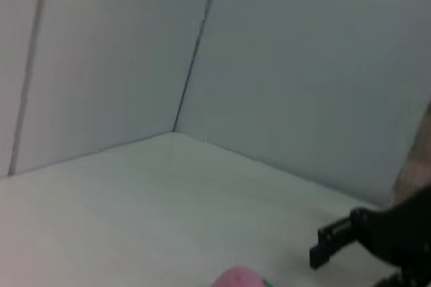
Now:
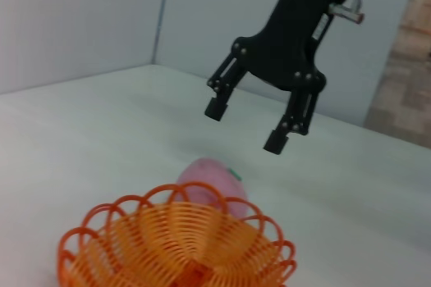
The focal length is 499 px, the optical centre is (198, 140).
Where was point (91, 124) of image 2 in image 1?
[117, 207]
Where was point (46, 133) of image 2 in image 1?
[73, 219]
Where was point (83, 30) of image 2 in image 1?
[111, 104]
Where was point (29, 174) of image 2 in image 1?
[57, 273]
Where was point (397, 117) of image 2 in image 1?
[406, 175]
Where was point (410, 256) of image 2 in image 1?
out of view
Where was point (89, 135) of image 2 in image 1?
[115, 222]
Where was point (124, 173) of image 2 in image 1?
[152, 272]
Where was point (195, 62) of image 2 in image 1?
[217, 132]
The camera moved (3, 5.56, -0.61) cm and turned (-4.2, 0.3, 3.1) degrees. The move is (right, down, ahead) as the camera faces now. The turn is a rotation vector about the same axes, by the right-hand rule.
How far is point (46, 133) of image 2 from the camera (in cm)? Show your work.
Match in image 1: (73, 219)
Lens distortion: small
With the camera's turn undone = (73, 219) rotated by (4.2, -0.3, -3.1) degrees = (75, 189)
Disparity in y = 189 - 133 = 56 px
Pixels from centre = 189 - 140 = 49 px
Depth = (focal length * move down - pixels from centre * move ahead) / disparity = (499 * 5.56 - 49 * (-0.61)) / 56 = (2774.44 - (-29.89)) / 56 = 2804.33 / 56 = 50.1 cm
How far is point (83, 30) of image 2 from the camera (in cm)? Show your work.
Match in image 1: (111, 104)
Lens distortion: small
With the camera's turn undone = (111, 104) rotated by (4.2, -0.3, -3.1) degrees = (105, 72)
Disparity in y = 72 - 30 = 42 px
Pixels from centre = 72 - 140 = -68 px
Depth = (focal length * move down - pixels from centre * move ahead) / disparity = (499 * 5.56 - (-68) * (-0.61)) / 42 = (2774.44 - 41.48) / 42 = 2732.96 / 42 = 65.1 cm
